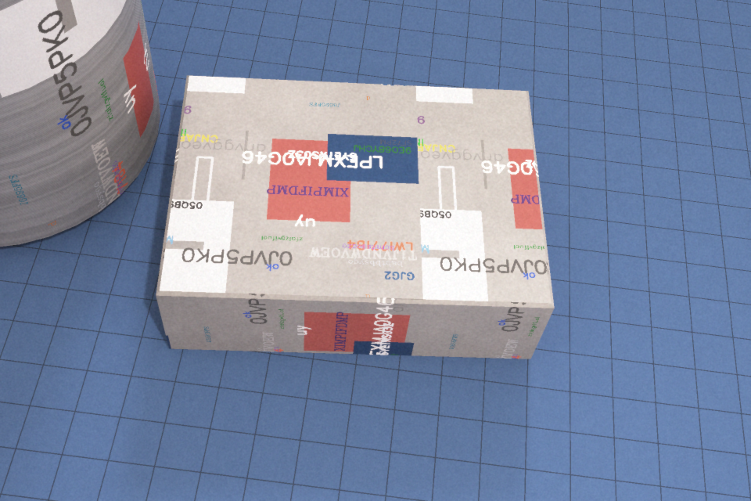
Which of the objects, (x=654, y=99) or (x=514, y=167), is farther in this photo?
(x=654, y=99)

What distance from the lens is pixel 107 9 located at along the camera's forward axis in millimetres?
204

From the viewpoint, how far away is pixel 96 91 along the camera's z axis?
0.701 feet

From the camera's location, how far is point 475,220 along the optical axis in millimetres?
223

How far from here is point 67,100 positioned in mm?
207

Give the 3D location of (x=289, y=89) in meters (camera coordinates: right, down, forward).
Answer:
(-0.022, -0.041, 0.241)

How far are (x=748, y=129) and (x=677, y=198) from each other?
0.121ft

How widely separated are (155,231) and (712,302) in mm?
146

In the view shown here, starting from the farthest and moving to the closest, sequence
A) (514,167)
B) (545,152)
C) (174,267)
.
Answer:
(545,152) → (514,167) → (174,267)

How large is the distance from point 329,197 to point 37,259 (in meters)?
0.08

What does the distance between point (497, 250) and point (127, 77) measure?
9.5cm

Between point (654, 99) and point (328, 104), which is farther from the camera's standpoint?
point (654, 99)

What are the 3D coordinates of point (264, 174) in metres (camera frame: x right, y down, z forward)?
(-0.026, -0.018, 0.226)

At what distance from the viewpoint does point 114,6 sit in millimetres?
207

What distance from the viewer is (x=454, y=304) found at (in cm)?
21.1

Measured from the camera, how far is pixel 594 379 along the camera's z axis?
233 millimetres

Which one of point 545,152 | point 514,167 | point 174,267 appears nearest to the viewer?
point 174,267

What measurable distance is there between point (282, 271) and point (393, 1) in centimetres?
12.4

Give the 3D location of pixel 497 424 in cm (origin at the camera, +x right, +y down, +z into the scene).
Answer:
(2.9, 4.1, 22.5)

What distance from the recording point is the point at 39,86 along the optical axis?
0.652 feet

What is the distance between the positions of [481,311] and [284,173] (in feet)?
0.19

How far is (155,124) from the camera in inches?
9.94
